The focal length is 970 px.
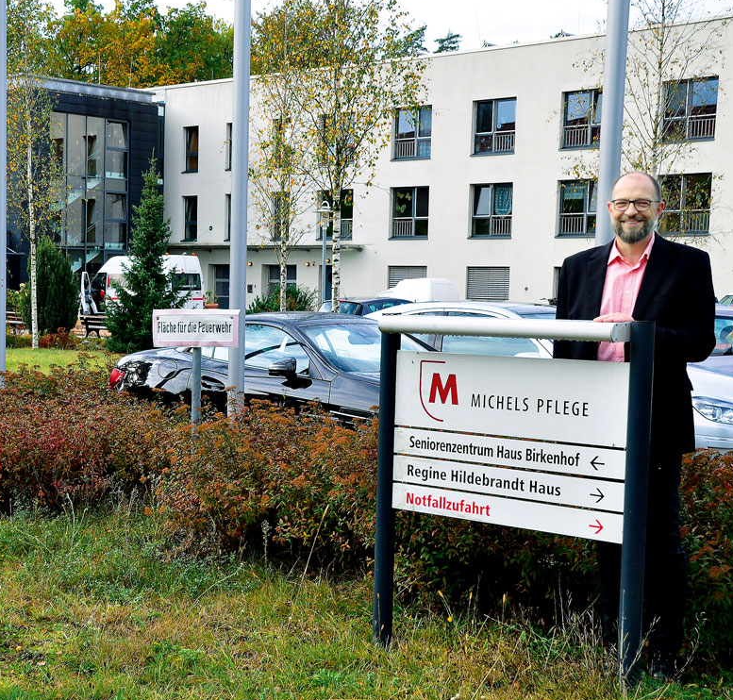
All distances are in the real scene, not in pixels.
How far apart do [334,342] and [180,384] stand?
1.59 meters

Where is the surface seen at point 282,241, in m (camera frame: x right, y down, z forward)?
(-2.72, -3.50, 31.41)

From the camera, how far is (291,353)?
856 cm

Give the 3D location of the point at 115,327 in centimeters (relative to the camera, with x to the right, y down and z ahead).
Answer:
(-523, -46, 2020)

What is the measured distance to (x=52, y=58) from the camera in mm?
26657

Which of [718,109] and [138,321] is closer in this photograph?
[138,321]

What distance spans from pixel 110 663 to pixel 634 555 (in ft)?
6.95

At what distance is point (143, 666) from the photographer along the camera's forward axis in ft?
12.9

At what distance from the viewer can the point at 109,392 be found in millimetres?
8682

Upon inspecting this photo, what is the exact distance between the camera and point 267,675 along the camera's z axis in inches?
150

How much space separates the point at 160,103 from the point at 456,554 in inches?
1792

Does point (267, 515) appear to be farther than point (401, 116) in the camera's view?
No

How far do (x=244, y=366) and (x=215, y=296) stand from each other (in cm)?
3781

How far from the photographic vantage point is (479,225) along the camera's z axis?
3714 cm

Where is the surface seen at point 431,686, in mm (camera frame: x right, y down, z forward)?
(244, 1259, 3636)

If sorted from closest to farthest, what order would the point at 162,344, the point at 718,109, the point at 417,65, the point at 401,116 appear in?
the point at 162,344
the point at 417,65
the point at 718,109
the point at 401,116

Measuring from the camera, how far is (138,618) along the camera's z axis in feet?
14.8

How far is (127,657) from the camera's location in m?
4.01

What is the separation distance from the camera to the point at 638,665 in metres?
3.50

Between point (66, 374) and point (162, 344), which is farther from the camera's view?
point (66, 374)

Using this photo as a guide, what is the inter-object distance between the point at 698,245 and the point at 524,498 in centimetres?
2864

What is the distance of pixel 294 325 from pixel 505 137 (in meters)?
29.2

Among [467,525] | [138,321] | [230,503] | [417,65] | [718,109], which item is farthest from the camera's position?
[718,109]
